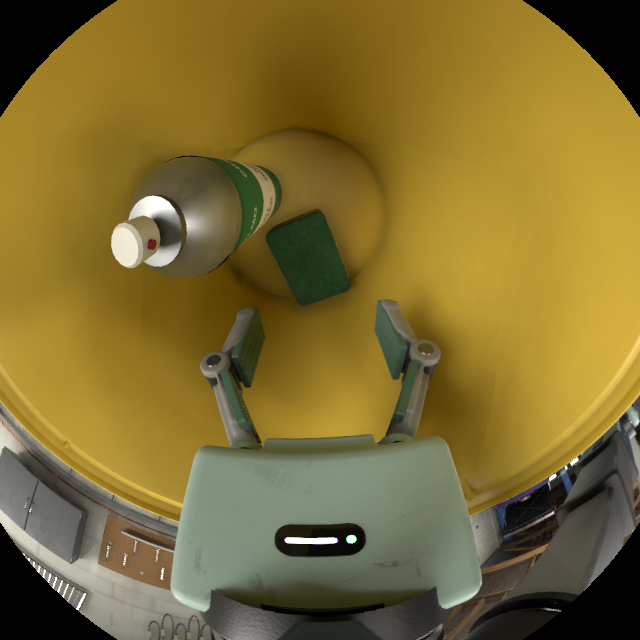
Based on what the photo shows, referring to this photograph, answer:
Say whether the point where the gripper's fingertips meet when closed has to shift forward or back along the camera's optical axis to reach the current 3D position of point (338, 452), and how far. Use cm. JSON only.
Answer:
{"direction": "back", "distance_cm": 8.6}

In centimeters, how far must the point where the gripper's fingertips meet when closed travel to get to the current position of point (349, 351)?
8.1

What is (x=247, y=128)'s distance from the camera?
0.479 ft

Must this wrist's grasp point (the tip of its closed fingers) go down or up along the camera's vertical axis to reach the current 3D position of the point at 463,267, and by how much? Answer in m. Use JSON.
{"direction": "up", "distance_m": 0.039}

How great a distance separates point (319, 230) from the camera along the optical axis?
0.213 m

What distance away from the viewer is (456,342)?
129 millimetres

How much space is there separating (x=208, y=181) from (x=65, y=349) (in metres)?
0.127

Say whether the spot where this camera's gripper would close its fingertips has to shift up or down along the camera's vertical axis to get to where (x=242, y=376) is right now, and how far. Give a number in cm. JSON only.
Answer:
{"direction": "down", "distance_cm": 2.4}

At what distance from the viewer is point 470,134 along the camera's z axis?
0.063 meters

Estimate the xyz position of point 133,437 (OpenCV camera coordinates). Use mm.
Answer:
(-123, 77, 100)

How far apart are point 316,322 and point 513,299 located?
19.6 cm

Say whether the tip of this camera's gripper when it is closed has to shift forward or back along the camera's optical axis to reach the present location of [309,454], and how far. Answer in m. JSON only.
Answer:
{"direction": "back", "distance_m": 0.086}

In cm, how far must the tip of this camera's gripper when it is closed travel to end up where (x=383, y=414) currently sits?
8.0

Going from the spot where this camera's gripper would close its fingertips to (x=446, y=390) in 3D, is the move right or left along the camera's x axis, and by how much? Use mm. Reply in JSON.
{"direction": "right", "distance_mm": 81}

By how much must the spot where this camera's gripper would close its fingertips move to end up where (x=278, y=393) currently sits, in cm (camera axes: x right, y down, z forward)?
(-3.5, 5.9, 5.1)

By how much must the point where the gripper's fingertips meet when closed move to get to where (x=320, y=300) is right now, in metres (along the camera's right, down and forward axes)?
(0.001, -0.027, 0.123)

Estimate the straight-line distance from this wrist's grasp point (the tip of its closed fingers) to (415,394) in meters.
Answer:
0.073

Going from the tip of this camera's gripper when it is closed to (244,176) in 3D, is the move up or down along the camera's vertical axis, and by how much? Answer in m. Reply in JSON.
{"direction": "up", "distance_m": 0.086}

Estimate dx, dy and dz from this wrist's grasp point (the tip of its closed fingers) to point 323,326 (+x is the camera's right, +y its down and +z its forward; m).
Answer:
(0.004, 0.003, 0.110)

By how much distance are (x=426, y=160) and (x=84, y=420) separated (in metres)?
0.271
